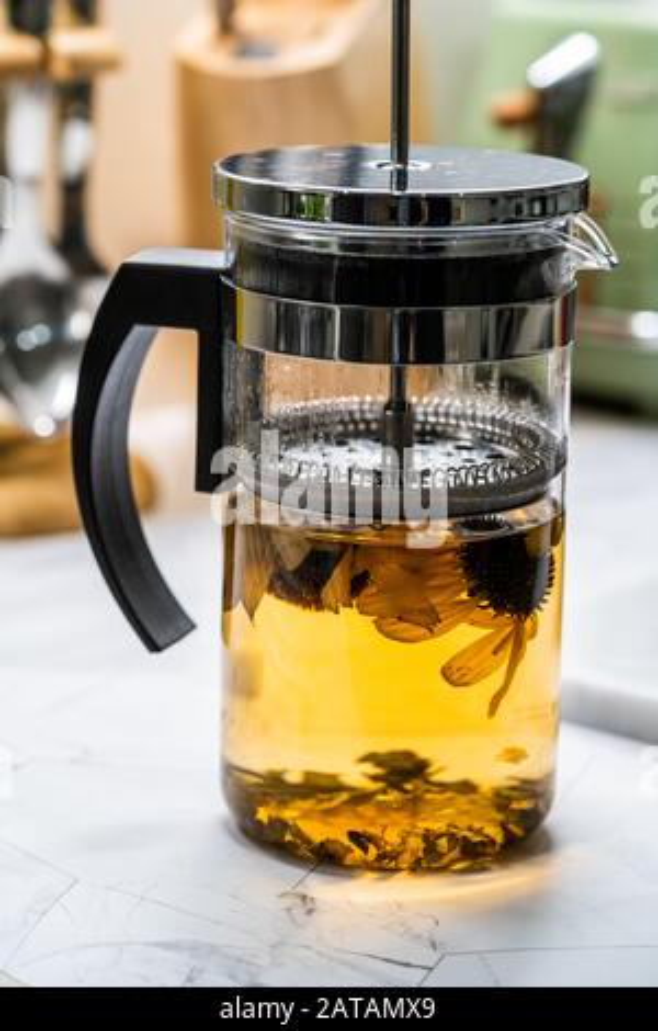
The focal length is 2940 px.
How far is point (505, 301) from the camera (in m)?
0.800
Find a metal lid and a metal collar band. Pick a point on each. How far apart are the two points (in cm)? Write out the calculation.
Metal lid: at (389, 207), depth ≈ 77.8 cm
Metal collar band: at (387, 332), depth ≈ 79.5 cm
Offset in the image plane ≈ 3.2 cm
Depth offset = 79.5 - 77.8 = 1.7 cm
Distance = √(offset in the image plane² + depth offset²) = √(3.2² + 1.7²) = 3.6 cm
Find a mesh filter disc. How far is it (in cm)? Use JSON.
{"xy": [433, 470], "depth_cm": 82.5}
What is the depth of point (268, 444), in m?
0.836
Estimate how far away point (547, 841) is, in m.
0.875
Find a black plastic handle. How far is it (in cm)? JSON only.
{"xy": [108, 422], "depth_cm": 85.3}
